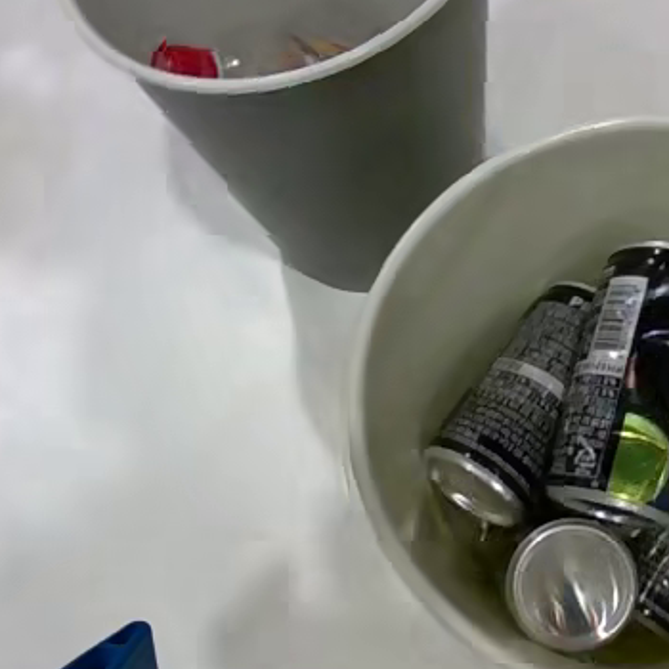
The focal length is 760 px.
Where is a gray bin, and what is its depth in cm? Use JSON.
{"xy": [348, 192], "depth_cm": 39.9}
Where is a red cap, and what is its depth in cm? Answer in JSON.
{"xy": [184, 58], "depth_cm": 39.5}
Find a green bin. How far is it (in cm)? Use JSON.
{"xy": [392, 383], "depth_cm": 28.5}
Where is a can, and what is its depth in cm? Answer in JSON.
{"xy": [631, 383], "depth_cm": 28.0}
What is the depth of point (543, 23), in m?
0.568
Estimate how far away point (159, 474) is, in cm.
49.5
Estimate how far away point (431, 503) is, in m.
0.317
